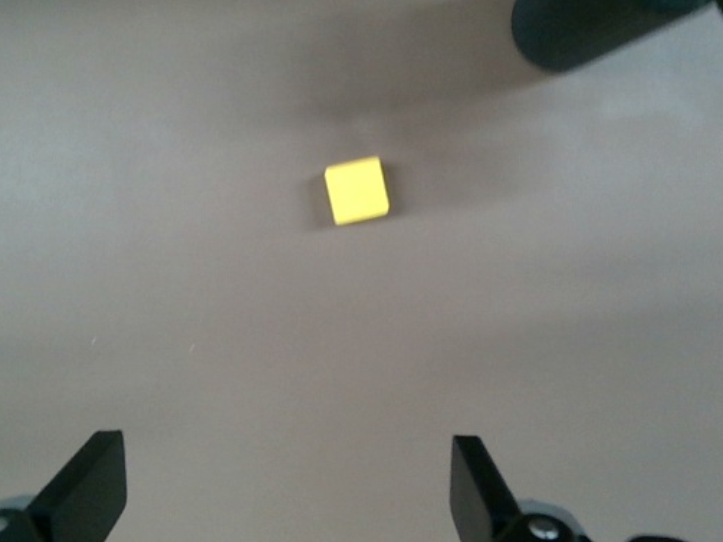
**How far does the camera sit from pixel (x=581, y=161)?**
55.5 cm

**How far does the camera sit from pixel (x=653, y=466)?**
60.5 cm

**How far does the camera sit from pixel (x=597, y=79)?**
54.4 cm

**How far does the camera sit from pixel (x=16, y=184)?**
52.2 cm

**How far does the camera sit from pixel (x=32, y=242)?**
53.1 cm

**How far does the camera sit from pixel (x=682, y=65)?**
54.8 cm

